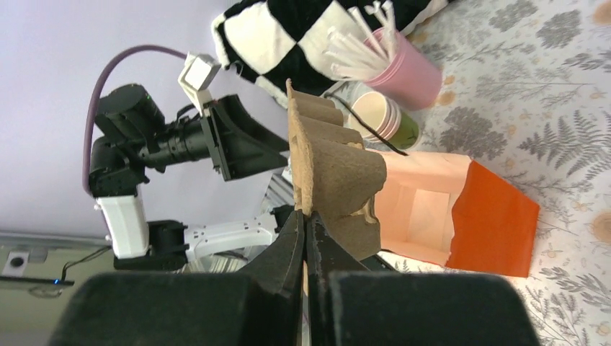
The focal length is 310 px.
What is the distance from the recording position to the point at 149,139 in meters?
0.409

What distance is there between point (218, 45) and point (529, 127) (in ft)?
2.270

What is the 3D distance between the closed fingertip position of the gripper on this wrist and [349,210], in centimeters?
2.2

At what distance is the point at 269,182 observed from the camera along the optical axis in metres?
1.036

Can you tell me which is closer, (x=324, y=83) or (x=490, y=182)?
(x=490, y=182)

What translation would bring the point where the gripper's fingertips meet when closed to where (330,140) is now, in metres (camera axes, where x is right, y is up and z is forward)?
(0.012, 0.037, 0.012)

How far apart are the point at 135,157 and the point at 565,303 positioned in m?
0.622

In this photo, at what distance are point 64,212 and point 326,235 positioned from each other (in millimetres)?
876

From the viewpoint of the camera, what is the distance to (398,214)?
61.0 cm

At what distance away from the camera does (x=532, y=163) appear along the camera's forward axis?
485 millimetres

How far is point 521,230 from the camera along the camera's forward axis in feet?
1.392

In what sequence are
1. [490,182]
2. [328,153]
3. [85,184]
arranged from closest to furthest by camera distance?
[328,153] < [490,182] < [85,184]

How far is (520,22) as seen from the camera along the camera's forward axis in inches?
21.43

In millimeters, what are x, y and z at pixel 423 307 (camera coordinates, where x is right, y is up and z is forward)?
(12, -13, 31)

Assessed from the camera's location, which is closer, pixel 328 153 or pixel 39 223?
pixel 328 153

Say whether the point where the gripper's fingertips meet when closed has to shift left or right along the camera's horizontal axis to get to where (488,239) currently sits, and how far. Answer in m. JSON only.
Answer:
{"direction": "right", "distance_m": 0.210}

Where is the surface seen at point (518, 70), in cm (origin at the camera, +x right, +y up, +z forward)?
(36.1, 18.3, 53.0)

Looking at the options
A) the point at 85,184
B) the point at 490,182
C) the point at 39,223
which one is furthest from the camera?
the point at 39,223

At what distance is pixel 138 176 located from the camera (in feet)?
1.421

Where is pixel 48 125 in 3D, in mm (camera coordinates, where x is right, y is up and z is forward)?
(-563, 110, 668)

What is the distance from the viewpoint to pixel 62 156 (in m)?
0.702

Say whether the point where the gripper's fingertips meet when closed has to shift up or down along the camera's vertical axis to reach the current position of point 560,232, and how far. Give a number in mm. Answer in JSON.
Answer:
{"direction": "down", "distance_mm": 61}

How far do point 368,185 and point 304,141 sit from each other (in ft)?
0.128

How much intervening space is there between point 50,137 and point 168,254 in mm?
388

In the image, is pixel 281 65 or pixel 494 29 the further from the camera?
pixel 281 65

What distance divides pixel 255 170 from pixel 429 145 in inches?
14.93

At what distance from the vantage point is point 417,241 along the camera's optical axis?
1.968 ft
